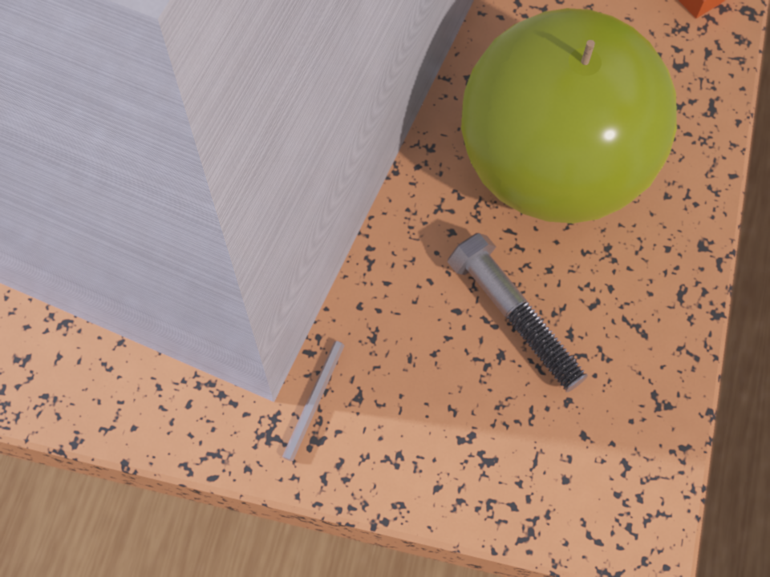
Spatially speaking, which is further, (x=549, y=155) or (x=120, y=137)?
(x=549, y=155)

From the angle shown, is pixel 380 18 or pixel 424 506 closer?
pixel 380 18

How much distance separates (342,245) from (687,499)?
14.7 centimetres

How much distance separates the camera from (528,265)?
40.1 cm

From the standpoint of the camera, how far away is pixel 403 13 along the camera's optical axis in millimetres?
338

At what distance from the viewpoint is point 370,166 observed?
38.0 cm

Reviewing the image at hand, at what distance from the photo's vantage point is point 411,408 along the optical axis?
0.380 m

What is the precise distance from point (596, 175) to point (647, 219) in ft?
0.197

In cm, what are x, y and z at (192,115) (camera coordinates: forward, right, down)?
(20.7, -3.6, -3.3)

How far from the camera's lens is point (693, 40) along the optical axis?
0.439 metres

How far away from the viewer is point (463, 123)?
15.06 inches

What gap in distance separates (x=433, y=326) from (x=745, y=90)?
159 millimetres

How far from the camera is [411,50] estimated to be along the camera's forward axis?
36.8 cm

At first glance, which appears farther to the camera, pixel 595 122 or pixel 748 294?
pixel 748 294

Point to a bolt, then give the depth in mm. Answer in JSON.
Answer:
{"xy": [515, 308], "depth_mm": 382}

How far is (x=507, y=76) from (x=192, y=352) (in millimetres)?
138

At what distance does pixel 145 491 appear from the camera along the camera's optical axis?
1005mm

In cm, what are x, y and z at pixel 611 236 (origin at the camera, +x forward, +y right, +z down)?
(40.6, 8.4, -1.9)
